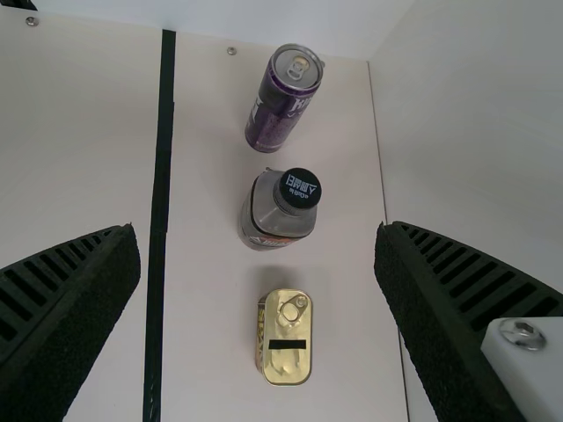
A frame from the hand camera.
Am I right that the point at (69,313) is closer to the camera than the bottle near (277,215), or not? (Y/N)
Y
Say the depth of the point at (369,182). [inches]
20 inches
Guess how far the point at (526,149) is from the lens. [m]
0.31 metres
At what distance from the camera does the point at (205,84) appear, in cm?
48 centimetres
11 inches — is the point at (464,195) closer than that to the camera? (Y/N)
N
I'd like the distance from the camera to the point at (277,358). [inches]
15 inches
